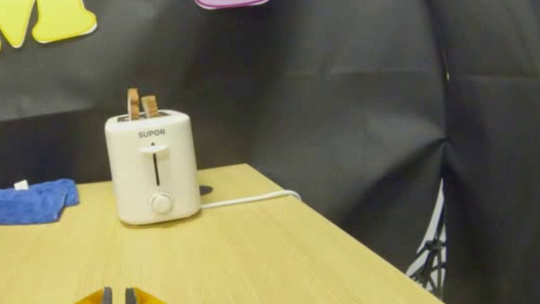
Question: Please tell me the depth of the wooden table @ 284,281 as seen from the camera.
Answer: About 30.0 centimetres

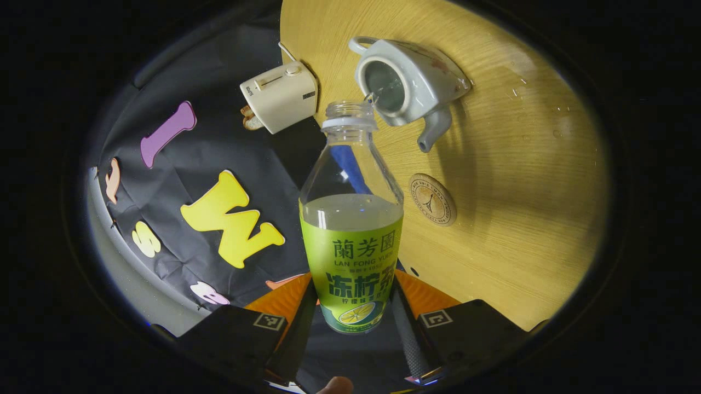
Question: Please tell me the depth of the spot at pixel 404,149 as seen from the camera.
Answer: About 22.8 centimetres

